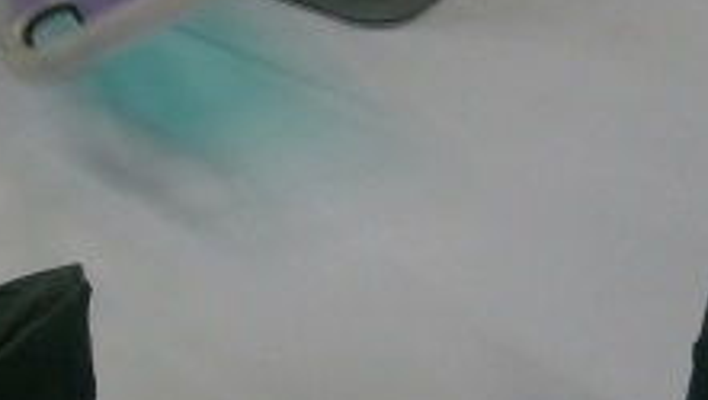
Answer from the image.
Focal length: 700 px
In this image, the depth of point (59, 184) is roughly 21.7 centimeters.
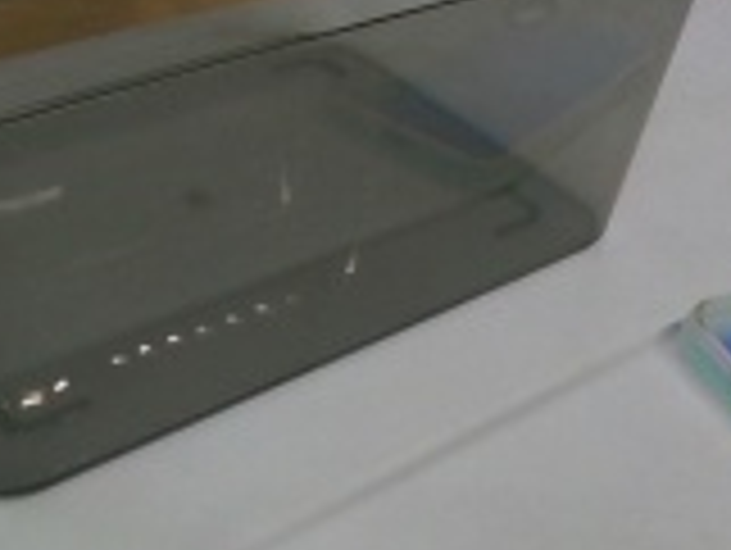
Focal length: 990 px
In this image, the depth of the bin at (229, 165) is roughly 20.2 centimeters.
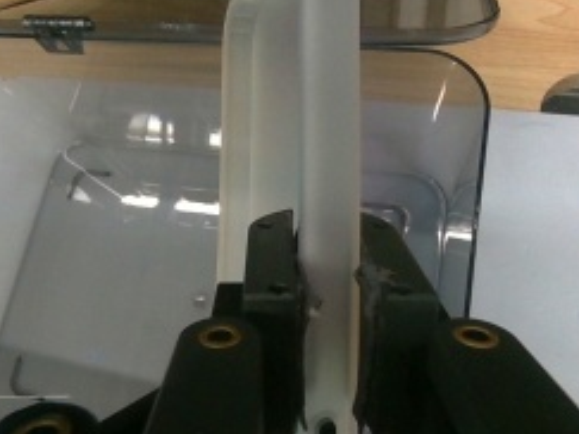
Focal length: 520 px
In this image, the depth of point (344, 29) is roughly 8.4 centimeters.
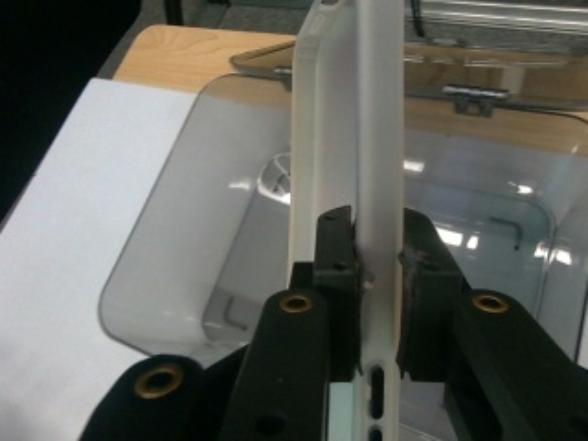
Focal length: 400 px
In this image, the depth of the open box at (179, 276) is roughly 28.4 centimeters.
